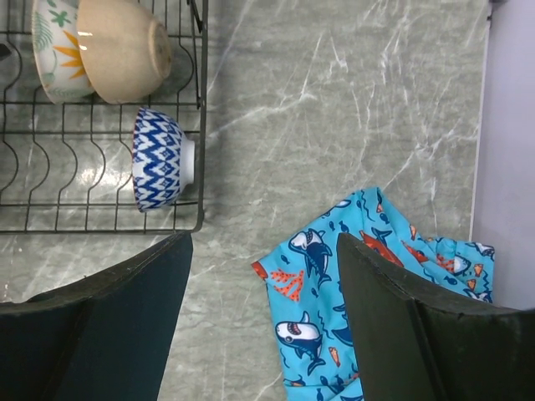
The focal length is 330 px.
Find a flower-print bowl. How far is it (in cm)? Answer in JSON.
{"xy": [63, 78], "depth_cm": 33.9}
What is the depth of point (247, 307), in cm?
42.7
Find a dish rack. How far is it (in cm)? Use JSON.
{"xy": [65, 154], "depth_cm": 41.4}
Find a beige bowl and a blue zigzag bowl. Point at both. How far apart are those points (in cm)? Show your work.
Beige bowl: at (125, 46), depth ≈ 32.8 cm
Blue zigzag bowl: at (162, 154), depth ≈ 32.2 cm
Gap across the image ≈ 11.7 cm
Depth gap = 32.8 − 32.2 = 0.6 cm
Total distance = √(gap across the image² + depth gap²) = √(11.7² + 0.6²) = 11.7 cm
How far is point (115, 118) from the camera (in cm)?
42.5
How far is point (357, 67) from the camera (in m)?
0.458
